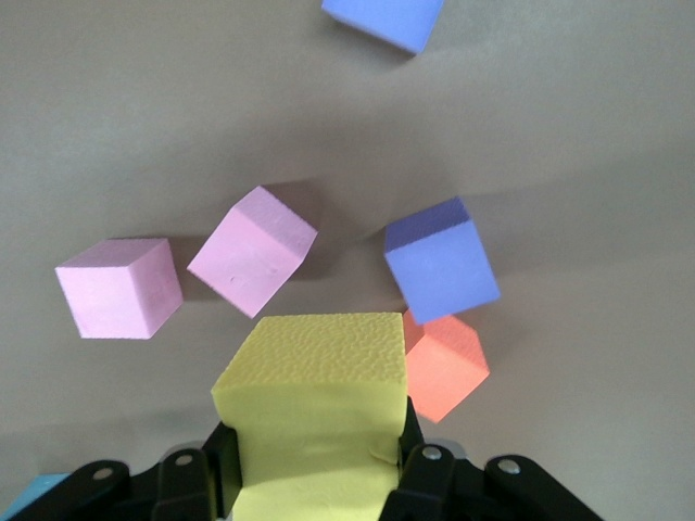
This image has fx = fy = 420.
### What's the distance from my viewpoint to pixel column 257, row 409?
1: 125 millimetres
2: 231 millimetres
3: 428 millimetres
1

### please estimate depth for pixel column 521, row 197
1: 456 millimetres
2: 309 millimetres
2

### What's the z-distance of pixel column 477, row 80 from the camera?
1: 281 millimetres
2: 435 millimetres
1

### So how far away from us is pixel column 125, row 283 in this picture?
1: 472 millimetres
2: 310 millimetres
2

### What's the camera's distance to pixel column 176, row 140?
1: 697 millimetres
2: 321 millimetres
2

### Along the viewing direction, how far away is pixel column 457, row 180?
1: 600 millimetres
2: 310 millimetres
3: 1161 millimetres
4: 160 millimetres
2

